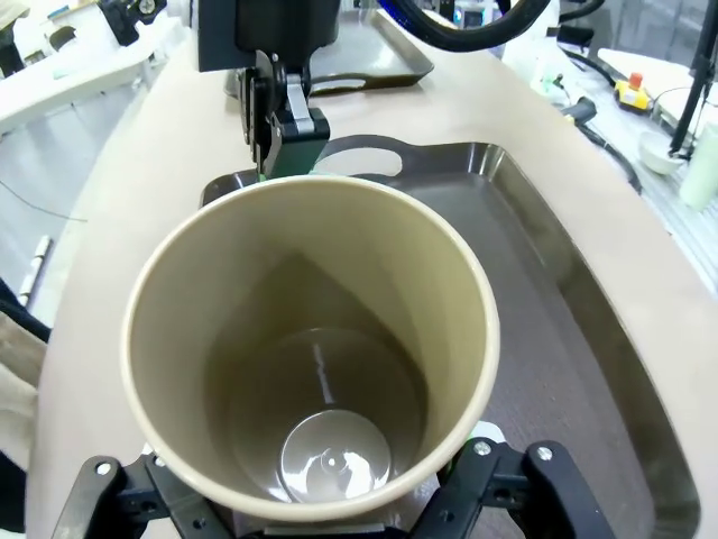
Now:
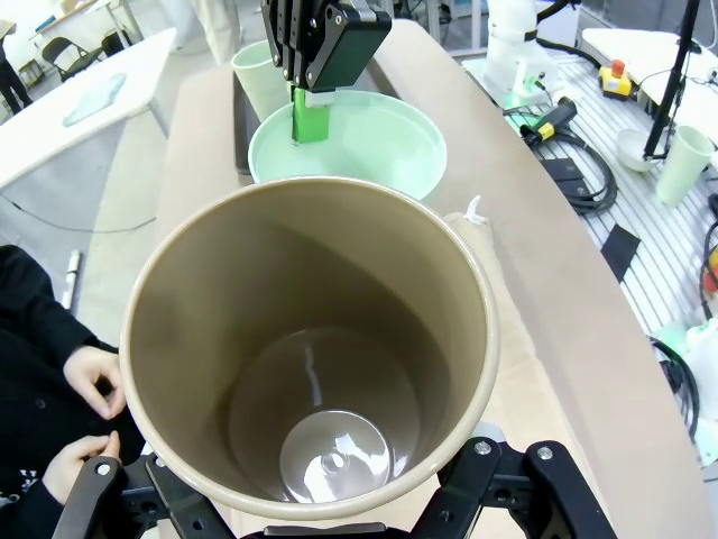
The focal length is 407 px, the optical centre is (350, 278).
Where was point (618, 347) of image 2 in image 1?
[688, 309]
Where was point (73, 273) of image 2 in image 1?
[39, 258]
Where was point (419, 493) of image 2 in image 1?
hidden
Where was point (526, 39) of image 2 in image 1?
[548, 35]
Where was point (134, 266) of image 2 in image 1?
[102, 258]
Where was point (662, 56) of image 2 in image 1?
[676, 81]
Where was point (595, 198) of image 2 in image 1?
hidden
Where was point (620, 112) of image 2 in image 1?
[638, 123]
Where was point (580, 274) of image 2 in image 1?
[633, 227]
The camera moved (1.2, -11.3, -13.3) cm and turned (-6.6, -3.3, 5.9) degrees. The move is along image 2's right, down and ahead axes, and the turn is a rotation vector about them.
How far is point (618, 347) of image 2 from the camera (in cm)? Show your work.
Same point in image 1: (688, 309)
Lens distortion: too large to triangulate
Estimated depth ≈ 38.7 cm
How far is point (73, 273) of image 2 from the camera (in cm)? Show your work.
Same point in image 1: (39, 258)
Lens distortion: too large to triangulate
Estimated depth ≈ 183.0 cm
